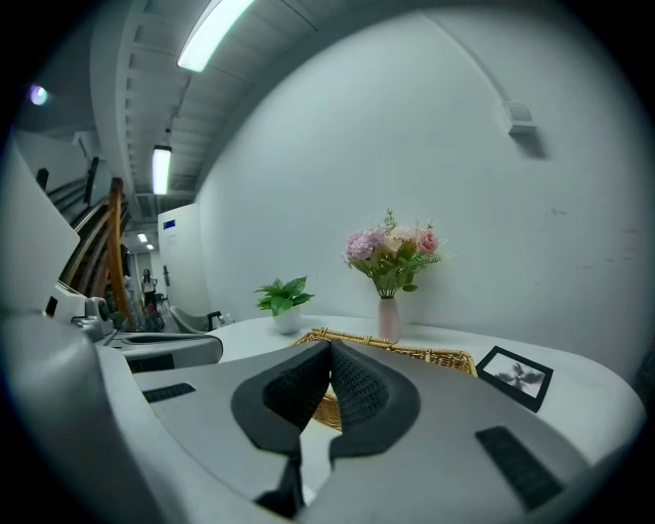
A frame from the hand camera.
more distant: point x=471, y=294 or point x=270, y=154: Point x=270, y=154.
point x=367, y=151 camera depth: 44.9 cm.
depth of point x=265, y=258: 86.4 cm.
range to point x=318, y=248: 62.6 cm.
